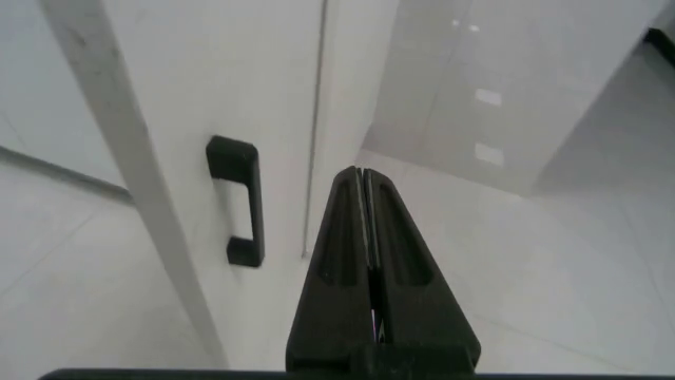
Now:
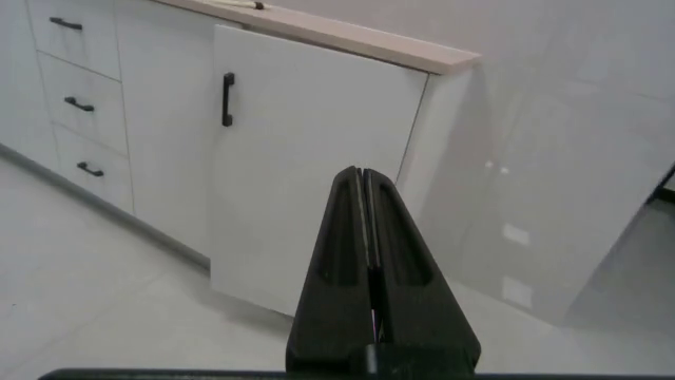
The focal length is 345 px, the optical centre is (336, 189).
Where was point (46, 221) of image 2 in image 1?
out of view
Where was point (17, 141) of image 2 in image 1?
out of view
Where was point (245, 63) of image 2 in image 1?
out of view
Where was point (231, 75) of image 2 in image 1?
out of view
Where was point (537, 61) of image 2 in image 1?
out of view
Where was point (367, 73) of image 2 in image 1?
out of view
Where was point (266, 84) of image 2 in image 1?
out of view
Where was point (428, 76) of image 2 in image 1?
out of view
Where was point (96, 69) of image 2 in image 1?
out of view
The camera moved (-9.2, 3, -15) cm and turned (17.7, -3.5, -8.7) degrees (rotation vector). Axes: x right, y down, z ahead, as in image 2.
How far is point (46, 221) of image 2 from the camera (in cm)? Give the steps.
Same point in image 1: out of view, so can't triangulate
Estimated depth ≈ 113.8 cm
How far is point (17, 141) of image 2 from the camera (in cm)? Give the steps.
Same point in image 1: out of view, so can't triangulate
Estimated depth ≈ 131.5 cm
